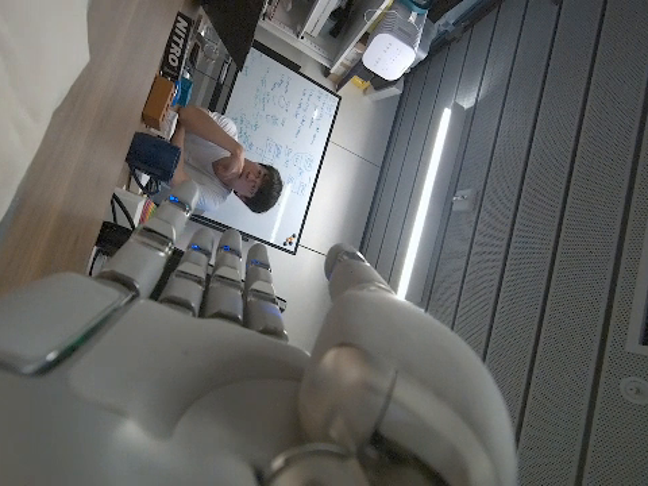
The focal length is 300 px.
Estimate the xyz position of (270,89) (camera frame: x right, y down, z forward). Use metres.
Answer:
(-0.398, -1.021, 2.154)

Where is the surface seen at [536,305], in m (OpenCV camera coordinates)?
(0.908, 0.256, 1.440)

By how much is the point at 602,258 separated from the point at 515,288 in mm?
324

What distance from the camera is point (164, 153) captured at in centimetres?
62.1

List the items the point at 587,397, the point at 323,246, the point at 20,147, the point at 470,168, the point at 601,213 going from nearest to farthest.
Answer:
1. the point at 20,147
2. the point at 587,397
3. the point at 601,213
4. the point at 470,168
5. the point at 323,246

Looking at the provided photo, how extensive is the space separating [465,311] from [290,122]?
1.614 m

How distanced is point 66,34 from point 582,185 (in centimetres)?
178.7

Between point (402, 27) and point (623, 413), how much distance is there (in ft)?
6.643

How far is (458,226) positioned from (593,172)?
0.628 metres

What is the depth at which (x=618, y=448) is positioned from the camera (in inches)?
42.82

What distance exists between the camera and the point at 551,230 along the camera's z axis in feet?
4.919

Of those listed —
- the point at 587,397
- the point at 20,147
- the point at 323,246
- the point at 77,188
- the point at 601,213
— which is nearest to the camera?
the point at 20,147

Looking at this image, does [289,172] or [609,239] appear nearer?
[609,239]

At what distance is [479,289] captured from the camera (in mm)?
1690

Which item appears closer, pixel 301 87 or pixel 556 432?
pixel 556 432

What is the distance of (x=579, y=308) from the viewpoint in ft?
4.292

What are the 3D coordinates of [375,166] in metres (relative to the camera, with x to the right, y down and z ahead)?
(0.445, -0.630, 2.803)

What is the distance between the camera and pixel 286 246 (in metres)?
2.193

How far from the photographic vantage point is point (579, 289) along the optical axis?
133.0 centimetres

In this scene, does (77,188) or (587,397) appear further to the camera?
(587,397)

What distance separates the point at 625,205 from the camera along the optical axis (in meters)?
1.303

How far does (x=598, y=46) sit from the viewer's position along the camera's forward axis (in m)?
1.590

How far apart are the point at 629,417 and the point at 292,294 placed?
1.827 m
